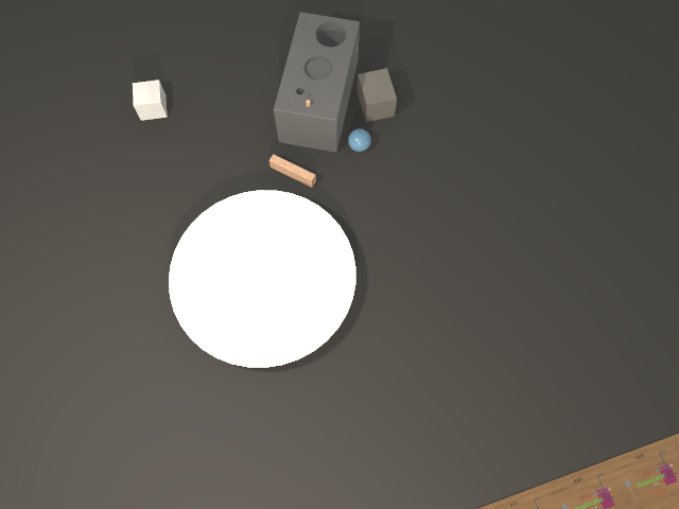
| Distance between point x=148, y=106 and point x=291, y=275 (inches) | 10.6 |
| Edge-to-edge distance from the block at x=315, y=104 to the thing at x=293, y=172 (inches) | 1.0 |
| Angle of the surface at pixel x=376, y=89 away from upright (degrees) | 90 |
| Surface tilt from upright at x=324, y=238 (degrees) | 65 |
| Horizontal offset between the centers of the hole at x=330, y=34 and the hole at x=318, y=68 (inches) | 1.9 |
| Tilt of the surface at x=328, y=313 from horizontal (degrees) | 25 |
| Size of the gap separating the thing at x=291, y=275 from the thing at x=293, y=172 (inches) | 1.0 |
